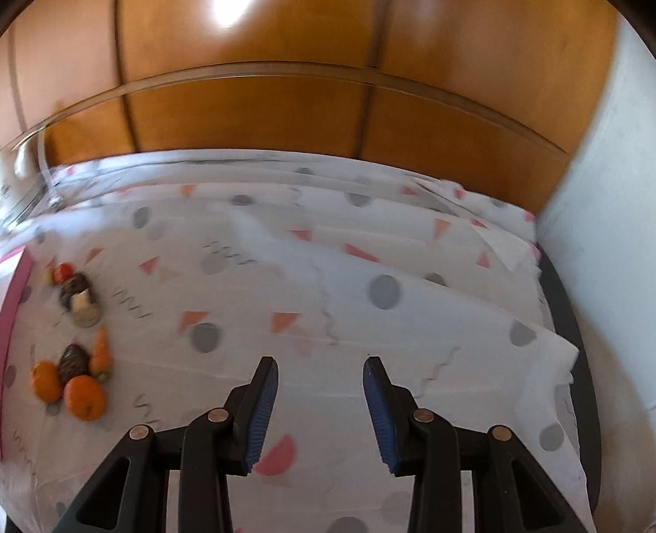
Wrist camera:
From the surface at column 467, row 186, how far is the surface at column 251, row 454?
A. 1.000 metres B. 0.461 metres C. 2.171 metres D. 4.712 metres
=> B. 0.461 metres
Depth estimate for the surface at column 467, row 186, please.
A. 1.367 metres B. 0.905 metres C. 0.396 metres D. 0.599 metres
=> C. 0.396 metres
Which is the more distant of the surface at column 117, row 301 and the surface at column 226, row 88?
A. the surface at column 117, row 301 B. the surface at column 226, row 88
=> B. the surface at column 226, row 88
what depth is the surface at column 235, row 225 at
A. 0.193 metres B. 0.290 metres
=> B. 0.290 metres
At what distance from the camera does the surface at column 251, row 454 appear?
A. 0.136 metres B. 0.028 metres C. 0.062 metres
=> C. 0.062 metres
